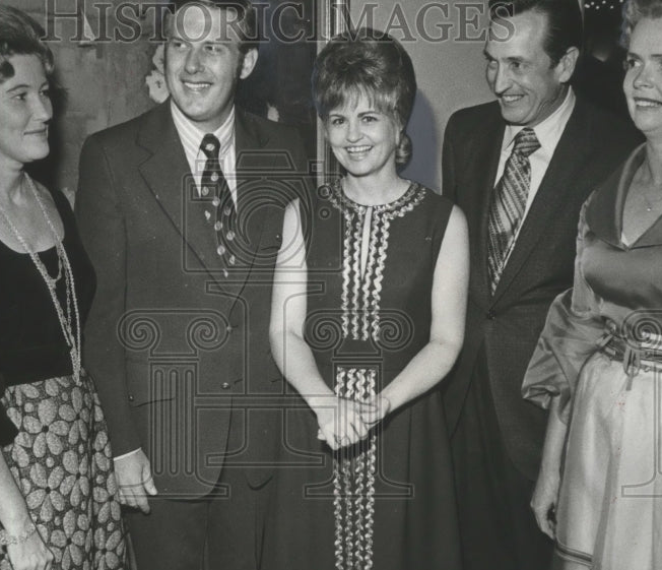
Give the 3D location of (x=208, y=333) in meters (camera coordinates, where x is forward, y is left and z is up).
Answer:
(2.26, 0.28, -0.11)

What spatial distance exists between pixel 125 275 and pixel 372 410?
64 cm

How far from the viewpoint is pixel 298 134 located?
7.57 ft

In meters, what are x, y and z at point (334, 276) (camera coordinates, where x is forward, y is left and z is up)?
(2.27, -0.01, 0.02)

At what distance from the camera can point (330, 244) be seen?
7.44 ft

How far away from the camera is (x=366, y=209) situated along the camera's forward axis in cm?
227

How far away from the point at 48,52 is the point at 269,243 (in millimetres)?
665

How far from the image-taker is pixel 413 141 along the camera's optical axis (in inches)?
91.1

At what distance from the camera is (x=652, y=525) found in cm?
229

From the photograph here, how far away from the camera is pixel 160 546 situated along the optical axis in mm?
2287

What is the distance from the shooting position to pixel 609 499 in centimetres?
229

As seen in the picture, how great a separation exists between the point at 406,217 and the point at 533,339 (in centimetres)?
41

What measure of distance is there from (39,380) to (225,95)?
0.77m

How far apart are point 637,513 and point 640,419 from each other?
216mm

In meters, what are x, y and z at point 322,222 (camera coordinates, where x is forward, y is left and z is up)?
(2.27, 0.02, 0.15)

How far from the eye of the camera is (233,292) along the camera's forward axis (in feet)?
7.41

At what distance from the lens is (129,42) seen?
7.37 ft

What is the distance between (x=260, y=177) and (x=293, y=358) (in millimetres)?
426
